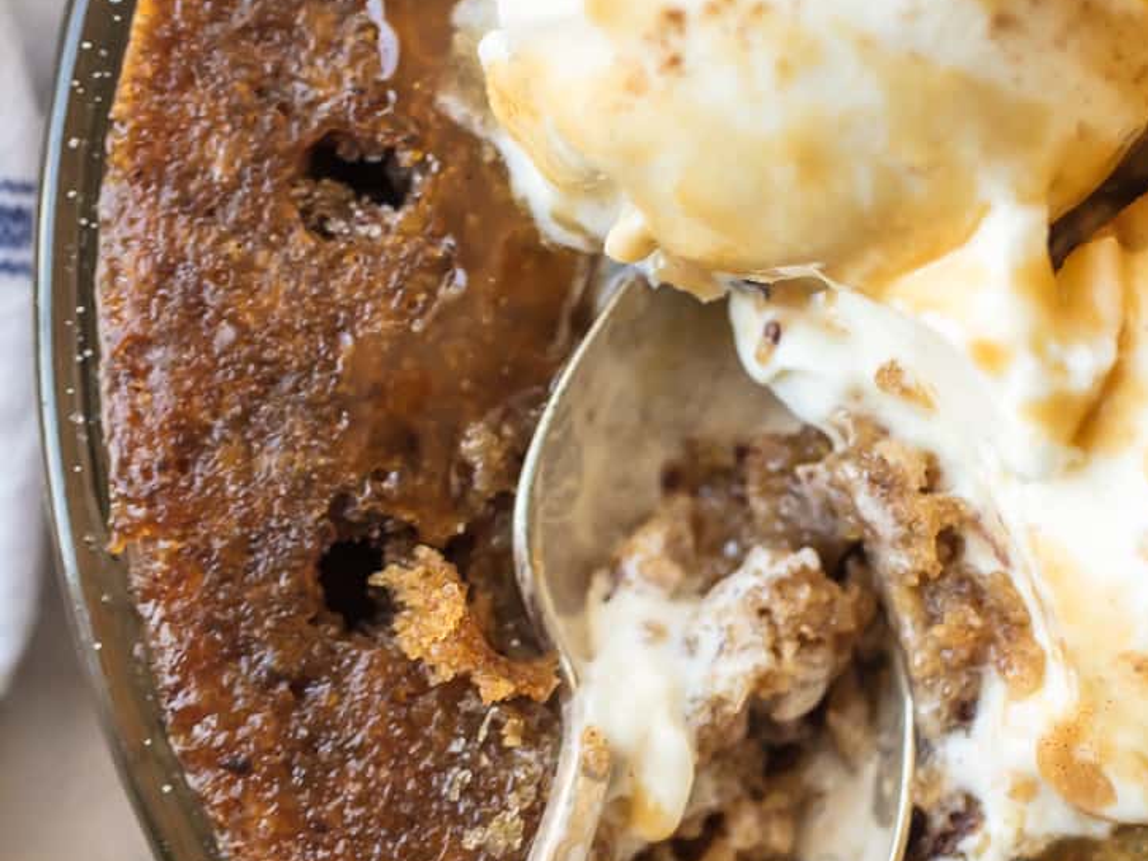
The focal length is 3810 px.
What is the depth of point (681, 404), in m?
0.377
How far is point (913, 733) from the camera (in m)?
0.370
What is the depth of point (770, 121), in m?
0.335
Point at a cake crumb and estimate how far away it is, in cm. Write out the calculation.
Position in the image: (454, 633)
Endpoints: (378, 571), (550, 696)
Apparent size = √((550 − 378)² + (696 − 571)²) = 213 px
Physical size ≈ 2.1 cm
Distance from the camera = focal length × physical size ÷ apparent size = 3810 × 2.1 ÷ 213 = 37.6 cm
